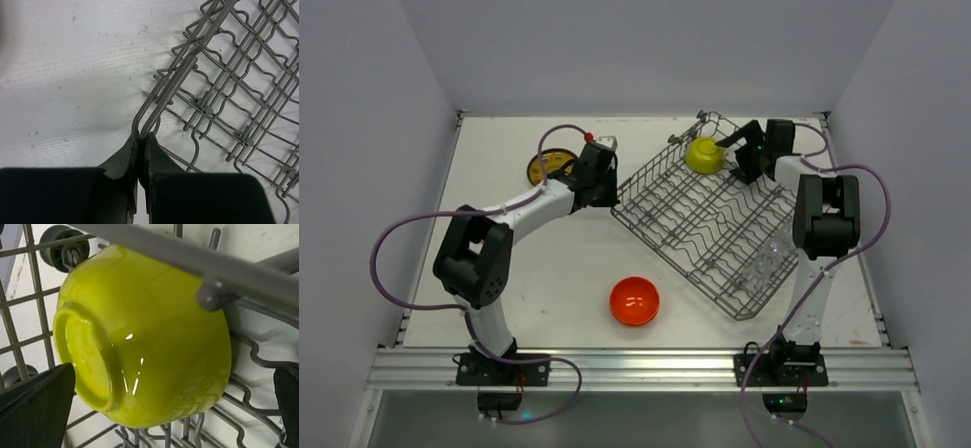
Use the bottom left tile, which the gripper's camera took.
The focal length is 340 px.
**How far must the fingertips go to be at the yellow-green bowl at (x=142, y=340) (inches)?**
0.7 inches

